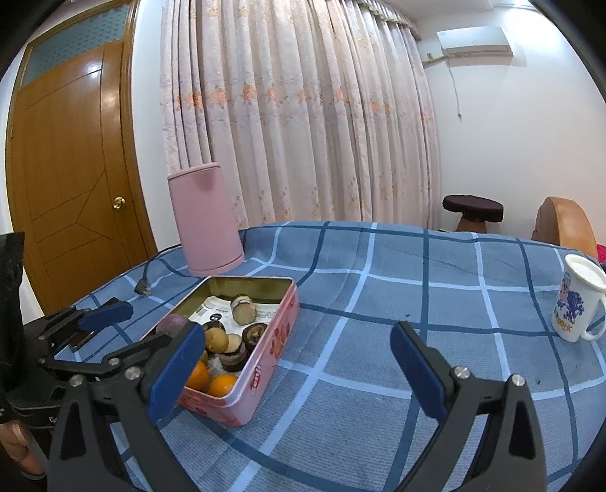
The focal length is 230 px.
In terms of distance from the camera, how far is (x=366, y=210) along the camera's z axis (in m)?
1.562

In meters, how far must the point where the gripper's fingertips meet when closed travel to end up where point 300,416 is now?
0.111

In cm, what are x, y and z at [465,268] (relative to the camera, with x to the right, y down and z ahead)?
(28.9, 1.6, 31.8)

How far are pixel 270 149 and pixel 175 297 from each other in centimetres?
100.1

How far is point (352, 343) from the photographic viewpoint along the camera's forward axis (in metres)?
0.249

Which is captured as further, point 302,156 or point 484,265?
point 302,156

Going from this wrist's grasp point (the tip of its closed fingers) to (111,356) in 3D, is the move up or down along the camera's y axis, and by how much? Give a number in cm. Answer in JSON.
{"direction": "down", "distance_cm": 2.1}

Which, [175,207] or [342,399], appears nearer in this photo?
[342,399]

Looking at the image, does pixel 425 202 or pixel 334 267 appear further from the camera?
pixel 425 202

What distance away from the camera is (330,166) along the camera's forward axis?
137.5 cm

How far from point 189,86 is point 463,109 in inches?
96.12

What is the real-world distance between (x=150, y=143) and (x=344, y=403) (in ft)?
4.067

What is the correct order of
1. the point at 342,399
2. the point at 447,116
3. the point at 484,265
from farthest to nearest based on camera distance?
the point at 447,116 → the point at 484,265 → the point at 342,399

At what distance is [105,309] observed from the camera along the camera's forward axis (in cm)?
15.2

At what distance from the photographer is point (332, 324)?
0.286m

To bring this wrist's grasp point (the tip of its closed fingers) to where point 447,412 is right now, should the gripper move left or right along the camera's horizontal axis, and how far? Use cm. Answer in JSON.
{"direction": "right", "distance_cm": 5.0}

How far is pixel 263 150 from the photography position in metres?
1.073

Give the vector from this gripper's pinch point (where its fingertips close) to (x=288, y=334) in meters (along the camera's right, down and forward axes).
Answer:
(-0.010, 0.056, 0.147)

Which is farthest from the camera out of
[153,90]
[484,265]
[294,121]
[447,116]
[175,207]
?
[447,116]

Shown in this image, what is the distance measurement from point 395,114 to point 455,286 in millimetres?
1852

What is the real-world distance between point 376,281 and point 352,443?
25.7 cm

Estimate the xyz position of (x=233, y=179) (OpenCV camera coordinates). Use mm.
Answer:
(-304, -391, 1057)

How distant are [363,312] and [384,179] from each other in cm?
161.4

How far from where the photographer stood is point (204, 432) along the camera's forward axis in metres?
0.157

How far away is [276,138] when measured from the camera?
1124 mm

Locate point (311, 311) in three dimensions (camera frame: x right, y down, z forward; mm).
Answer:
(21, 73, 319)

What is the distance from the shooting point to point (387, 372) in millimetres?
202
